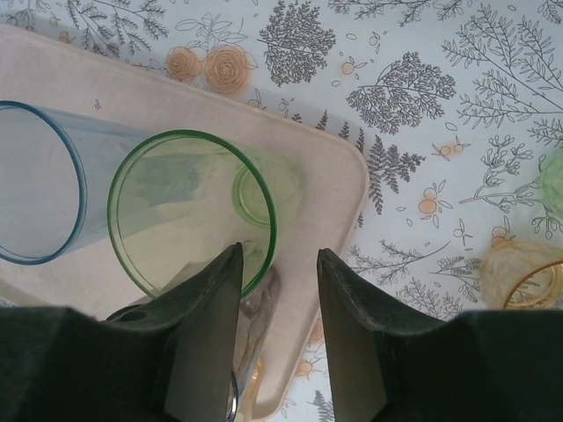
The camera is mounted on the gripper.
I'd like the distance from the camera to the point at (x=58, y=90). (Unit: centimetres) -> 32.0 cm
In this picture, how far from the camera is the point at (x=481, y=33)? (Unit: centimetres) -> 23.9 cm
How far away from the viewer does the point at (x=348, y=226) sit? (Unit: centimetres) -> 27.8 cm
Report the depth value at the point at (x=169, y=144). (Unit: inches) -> 6.2 in
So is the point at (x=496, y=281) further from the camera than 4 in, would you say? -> yes
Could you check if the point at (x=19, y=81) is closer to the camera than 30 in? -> yes
